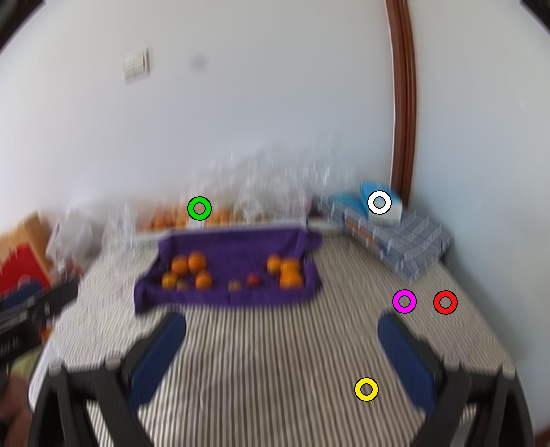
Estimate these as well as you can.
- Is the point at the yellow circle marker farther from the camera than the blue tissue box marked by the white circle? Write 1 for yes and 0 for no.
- 0
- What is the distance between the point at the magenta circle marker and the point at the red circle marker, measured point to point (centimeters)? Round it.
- I get 9 centimeters.
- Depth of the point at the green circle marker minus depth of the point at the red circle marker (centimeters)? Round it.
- About 32 centimeters.
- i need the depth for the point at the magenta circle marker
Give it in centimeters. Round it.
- Maybe 36 centimeters.
